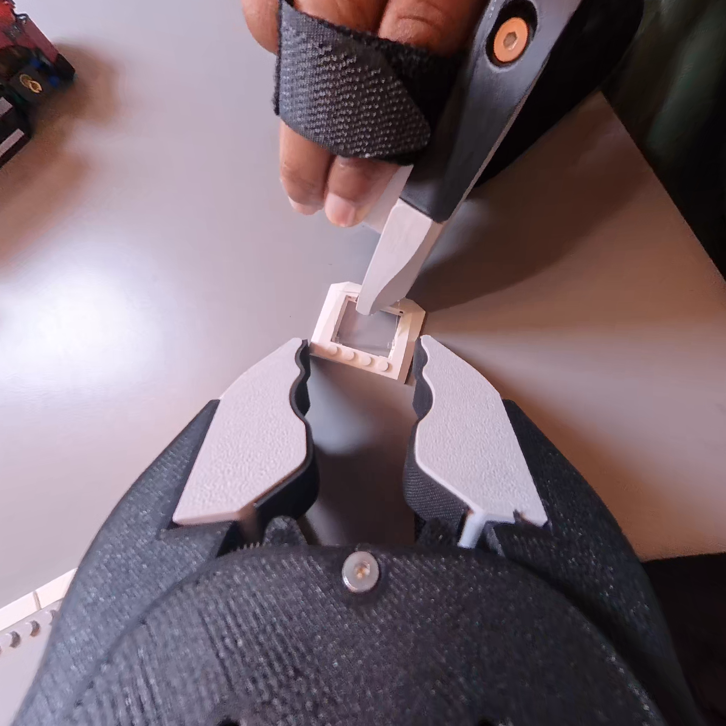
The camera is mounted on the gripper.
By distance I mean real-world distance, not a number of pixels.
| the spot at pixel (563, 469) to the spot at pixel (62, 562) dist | 196 mm |
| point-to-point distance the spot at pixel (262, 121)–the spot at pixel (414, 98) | 142 mm |
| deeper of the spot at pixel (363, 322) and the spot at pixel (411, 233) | the spot at pixel (363, 322) |
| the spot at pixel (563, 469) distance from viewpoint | 71 mm |
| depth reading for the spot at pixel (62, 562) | 131 mm |
